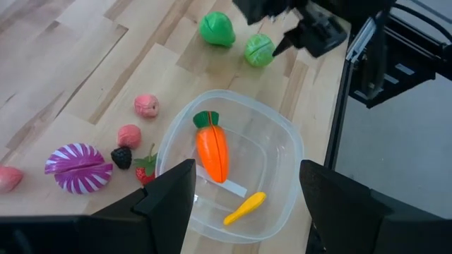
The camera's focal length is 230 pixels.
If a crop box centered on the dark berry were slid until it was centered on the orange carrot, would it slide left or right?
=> right
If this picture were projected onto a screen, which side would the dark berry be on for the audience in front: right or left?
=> left
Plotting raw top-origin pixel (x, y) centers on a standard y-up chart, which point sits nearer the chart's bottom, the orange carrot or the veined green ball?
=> the veined green ball
